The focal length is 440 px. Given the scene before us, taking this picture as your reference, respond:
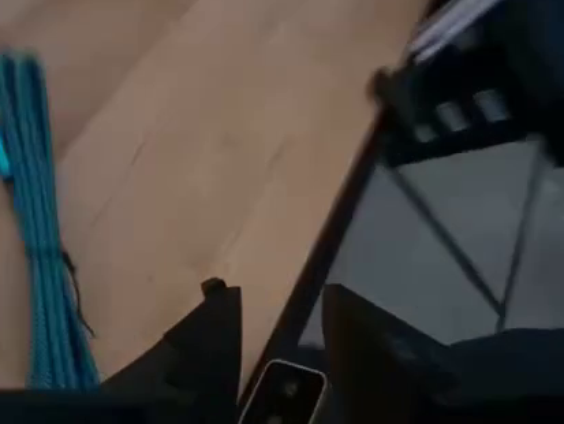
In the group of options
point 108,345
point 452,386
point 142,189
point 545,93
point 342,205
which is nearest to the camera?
point 452,386

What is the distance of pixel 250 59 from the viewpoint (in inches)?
10.77

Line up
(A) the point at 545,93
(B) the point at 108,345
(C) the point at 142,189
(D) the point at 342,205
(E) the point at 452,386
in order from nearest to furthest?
1. (E) the point at 452,386
2. (B) the point at 108,345
3. (C) the point at 142,189
4. (D) the point at 342,205
5. (A) the point at 545,93

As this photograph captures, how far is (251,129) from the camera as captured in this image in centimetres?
26.8

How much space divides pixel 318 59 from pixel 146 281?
0.196 metres

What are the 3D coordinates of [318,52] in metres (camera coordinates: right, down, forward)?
(0.025, -0.111, 0.316)

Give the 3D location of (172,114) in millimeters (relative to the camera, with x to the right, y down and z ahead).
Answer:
(-58, -52, 233)

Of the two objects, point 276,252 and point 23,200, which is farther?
point 276,252

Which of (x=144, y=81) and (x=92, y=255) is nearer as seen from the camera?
(x=92, y=255)

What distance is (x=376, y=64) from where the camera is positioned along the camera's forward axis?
0.360 m

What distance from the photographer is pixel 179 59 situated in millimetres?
240

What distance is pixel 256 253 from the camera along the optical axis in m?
0.259

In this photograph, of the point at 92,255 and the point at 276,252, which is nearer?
the point at 92,255

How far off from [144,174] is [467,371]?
185 millimetres

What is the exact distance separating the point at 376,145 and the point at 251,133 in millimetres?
119

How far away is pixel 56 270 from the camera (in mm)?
175

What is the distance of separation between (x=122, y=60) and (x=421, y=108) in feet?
0.887

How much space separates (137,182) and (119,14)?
0.086 m

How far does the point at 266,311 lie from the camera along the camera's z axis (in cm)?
25.9

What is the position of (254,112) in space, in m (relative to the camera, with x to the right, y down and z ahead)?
(-0.017, -0.060, 0.271)

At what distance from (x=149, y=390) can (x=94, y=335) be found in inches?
6.16

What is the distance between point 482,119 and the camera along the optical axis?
1.791ft

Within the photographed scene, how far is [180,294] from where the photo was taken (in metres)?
0.224
